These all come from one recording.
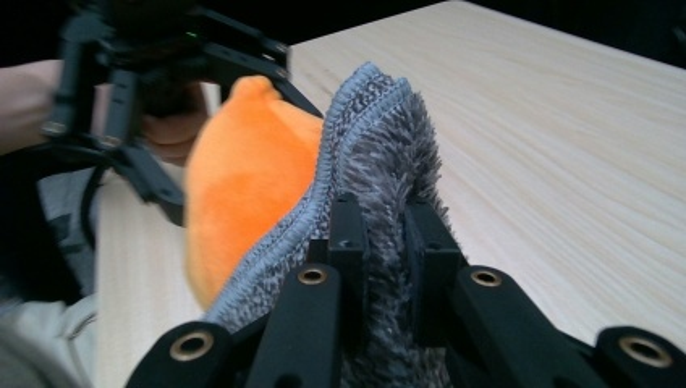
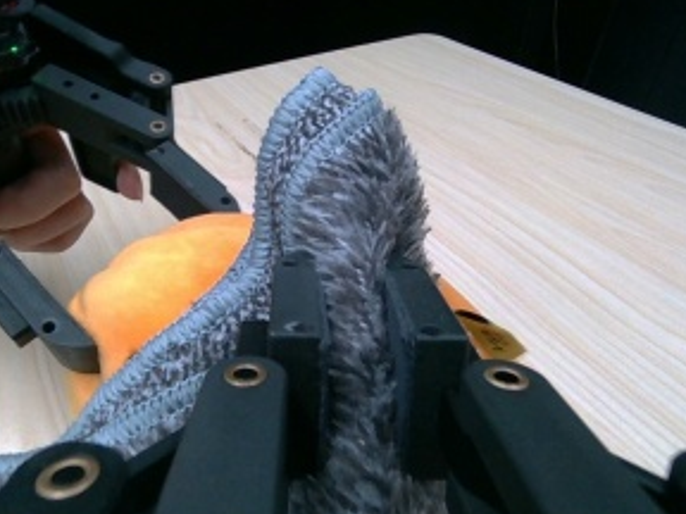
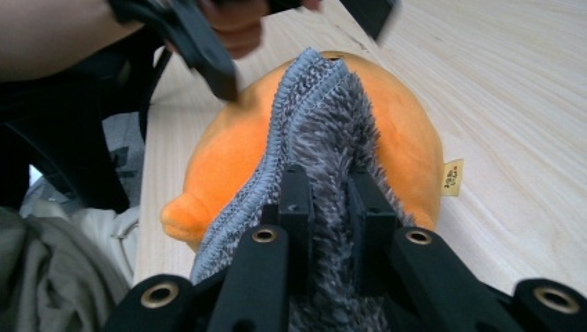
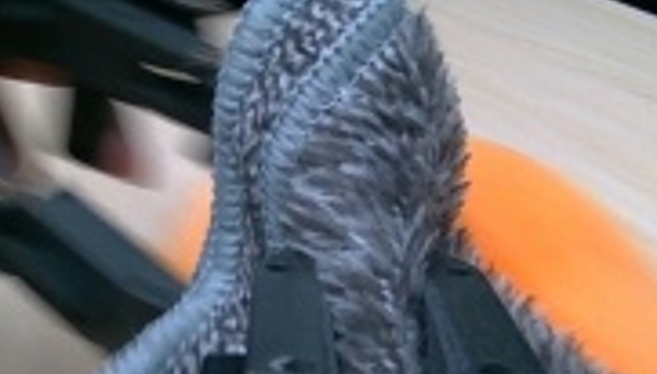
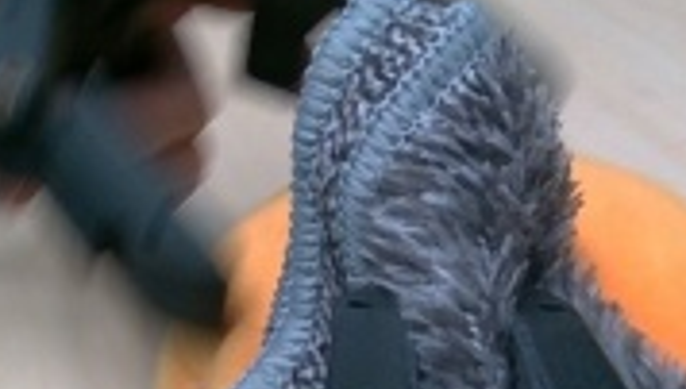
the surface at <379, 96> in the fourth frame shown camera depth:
9.6 cm
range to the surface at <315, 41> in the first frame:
55.0 cm
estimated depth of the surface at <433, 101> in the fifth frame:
9.6 cm
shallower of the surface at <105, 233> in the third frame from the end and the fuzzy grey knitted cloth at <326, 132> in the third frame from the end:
The fuzzy grey knitted cloth at <326, 132> in the third frame from the end
